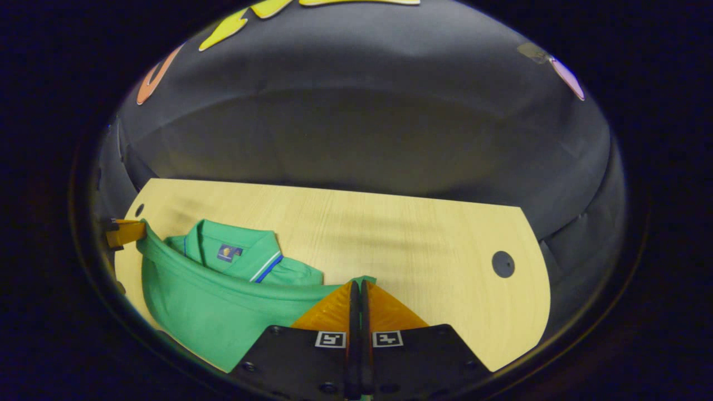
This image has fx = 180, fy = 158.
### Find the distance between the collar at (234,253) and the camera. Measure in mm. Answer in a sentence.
The collar at (234,253) appears at a camera distance of 195mm.

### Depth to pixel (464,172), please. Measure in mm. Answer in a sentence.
The camera is separated from pixel (464,172) by 247mm.

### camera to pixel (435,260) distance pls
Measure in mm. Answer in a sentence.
The camera is separated from pixel (435,260) by 212mm.

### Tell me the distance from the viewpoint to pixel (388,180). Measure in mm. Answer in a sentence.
The distance from the camera to pixel (388,180) is 280mm.

